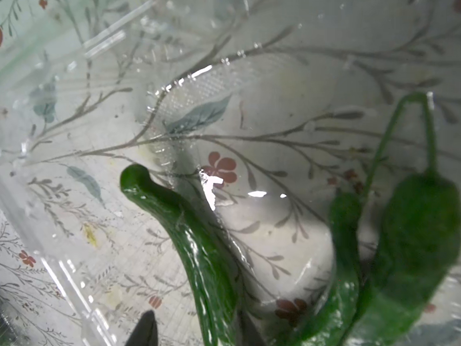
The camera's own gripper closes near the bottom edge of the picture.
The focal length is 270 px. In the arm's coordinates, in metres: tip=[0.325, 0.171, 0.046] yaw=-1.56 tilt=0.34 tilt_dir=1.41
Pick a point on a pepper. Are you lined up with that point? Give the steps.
Pepper: at (206, 255)
Spot straight below the gripper: (217, 280)
Gap right in the picture ≈ -0.006 m
Gap up in the picture ≈ 0.010 m
Picture right, in the arm's axes = (cos(yaw), sin(yaw)) = (cos(-1.56), sin(-1.56)) = (0.011, -1.000)
Picture up, in the arm's axes = (-sin(yaw), cos(yaw)) = (1.000, 0.011)
Move = gap right · picture right + gap up · picture up = -0.006 · (0.011, -1.000) + 0.010 · (1.000, 0.011) = (0.010, 0.006) m
Goal = tip + move = (0.325, 0.171) + (0.010, 0.006) = (0.335, 0.177) m
Distance to move = √(0.010² + 0.006²) = 0.012 m
Lined up (within 0.02 m)? 0.012 < 0.02, so yes
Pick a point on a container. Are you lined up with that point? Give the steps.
Container: at (235, 61)
Spot straight below the gripper: (217, 280)
Gap right in the picture ≈ 0.000 m
Gap up in the picture ≈ 0.081 m
Picture right, in the arm's axes = (cos(yaw), sin(yaw)) = (cos(-1.56), sin(-1.56)) = (0.011, -1.000)
Picture up, in the arm's axes = (-sin(yaw), cos(yaw)) = (1.000, 0.011)
Move = gap right · picture right + gap up · picture up = 0.000 · (0.011, -1.000) + 0.081 · (1.000, 0.011) = (0.081, 0.001) m
Goal = tip + move = (0.325, 0.171) + (0.081, 0.001) = (0.406, 0.172) m
Distance to move = √(0.081² + 0.001²) = 0.081 m
Lined up (within 0.02 m)? 0.081 ≥ 0.02, so no
